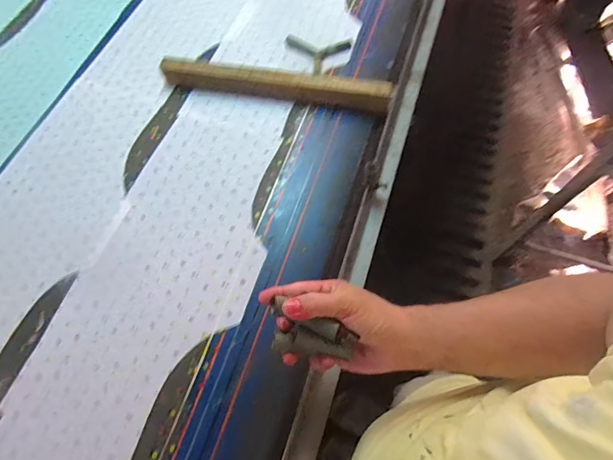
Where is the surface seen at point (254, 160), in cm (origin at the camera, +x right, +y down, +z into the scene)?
(-9.0, -12.2, 63.5)

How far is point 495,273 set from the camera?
1459 millimetres

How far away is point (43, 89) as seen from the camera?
2.428ft

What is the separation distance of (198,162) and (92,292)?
0.267 meters

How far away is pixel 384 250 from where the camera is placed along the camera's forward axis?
1.552m

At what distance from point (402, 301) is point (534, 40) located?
1.567 m

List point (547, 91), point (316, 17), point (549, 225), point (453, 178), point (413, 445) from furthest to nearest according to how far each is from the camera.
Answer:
point (547, 91), point (453, 178), point (549, 225), point (316, 17), point (413, 445)

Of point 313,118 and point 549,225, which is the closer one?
point 313,118

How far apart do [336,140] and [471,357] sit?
41.8cm

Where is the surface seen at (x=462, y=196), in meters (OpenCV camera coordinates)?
(0.675, -0.146, 1.576)

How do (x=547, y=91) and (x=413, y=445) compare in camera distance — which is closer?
(x=413, y=445)

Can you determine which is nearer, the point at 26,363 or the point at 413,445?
the point at 413,445

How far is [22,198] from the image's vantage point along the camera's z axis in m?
0.630

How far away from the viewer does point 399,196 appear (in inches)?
62.40

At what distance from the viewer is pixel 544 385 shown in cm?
27.2

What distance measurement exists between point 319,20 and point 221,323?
644 millimetres

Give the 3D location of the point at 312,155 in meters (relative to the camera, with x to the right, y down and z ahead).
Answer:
(0.011, -0.130, 0.638)

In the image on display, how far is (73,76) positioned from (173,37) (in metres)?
0.219

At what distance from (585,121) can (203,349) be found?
2.016 m

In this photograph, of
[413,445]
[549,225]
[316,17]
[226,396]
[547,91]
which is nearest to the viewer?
[413,445]

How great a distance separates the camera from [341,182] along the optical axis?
2.003ft

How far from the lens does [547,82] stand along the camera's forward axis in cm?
183.7

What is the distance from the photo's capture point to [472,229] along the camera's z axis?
5.029 ft
